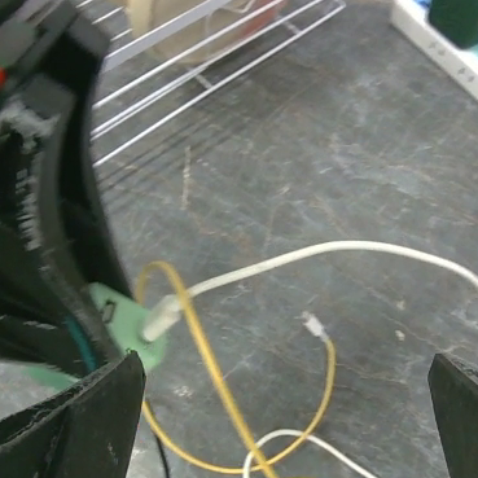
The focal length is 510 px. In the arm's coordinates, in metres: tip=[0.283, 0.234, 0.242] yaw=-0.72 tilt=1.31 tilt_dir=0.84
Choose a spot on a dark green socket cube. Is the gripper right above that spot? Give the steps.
Dark green socket cube: at (466, 13)
Where the gripper would land: (283, 468)
Error right in the image ≈ 0.164 m
Error up in the image ≈ 0.377 m
Image right, in the arm's axes = (cos(yaw), sin(yaw)) = (cos(-0.72), sin(-0.72)) = (0.752, -0.659)
Image up, in the arm's axes = (-sin(yaw), cos(yaw)) = (0.659, 0.752)
Move = error right * image right + error up * image up = 0.164 * (0.752, -0.659) + 0.377 * (0.659, 0.752) = (0.372, 0.175) m
New position = tip + move = (0.283, 0.234) + (0.372, 0.175) = (0.655, 0.409) m
Distance to move = sqrt(0.372^2 + 0.175^2) = 0.411 m
Lined up (within 0.02 m)? 0.411 >= 0.02, so no
